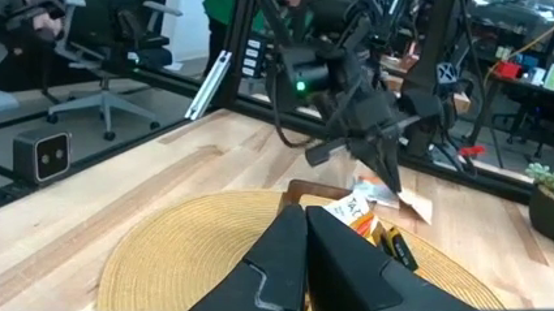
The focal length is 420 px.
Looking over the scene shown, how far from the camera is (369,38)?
0.514m

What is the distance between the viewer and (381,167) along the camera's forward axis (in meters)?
0.545

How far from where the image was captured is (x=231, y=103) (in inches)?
32.43

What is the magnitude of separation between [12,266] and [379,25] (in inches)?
18.14

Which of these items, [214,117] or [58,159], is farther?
[214,117]

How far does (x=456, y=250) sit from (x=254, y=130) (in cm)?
38.5

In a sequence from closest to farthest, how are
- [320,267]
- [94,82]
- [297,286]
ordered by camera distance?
[297,286], [320,267], [94,82]

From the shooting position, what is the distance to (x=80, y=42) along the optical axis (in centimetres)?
253.8

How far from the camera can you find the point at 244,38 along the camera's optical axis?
2.560 feet

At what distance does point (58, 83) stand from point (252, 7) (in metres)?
2.876

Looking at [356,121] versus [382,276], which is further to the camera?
[356,121]

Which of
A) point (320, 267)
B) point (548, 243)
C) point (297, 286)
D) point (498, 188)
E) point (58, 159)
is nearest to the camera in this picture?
point (297, 286)

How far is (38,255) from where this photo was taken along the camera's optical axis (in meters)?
0.334

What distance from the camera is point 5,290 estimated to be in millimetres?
295

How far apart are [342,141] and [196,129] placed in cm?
25.8

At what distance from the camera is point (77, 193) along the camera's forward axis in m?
0.432

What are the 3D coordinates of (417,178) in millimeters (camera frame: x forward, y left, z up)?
(701, -232, -39)

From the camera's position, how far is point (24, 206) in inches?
15.35

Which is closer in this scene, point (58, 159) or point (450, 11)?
point (58, 159)

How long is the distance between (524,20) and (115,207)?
14.642 feet

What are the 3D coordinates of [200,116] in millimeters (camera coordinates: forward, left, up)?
(752, 137, 69)

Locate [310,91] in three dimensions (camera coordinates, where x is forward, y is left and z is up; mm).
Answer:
(515, -41, 77)

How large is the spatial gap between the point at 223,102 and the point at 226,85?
0.034m
